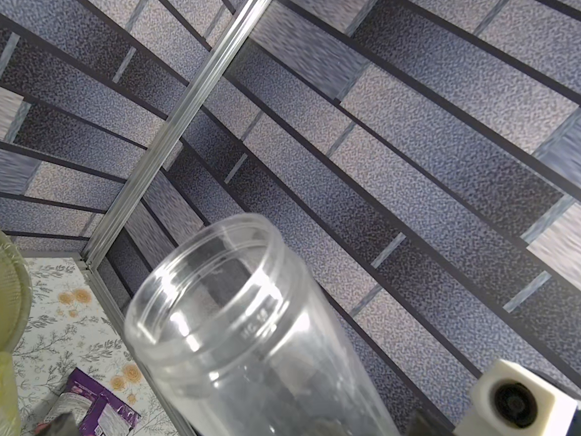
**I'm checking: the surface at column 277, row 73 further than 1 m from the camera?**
no

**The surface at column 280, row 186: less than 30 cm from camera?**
no

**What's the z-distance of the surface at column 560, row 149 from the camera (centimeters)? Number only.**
53.4

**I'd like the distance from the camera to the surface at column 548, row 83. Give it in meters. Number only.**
0.550

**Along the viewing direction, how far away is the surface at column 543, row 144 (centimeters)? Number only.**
54.0

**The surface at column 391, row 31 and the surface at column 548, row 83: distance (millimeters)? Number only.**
240

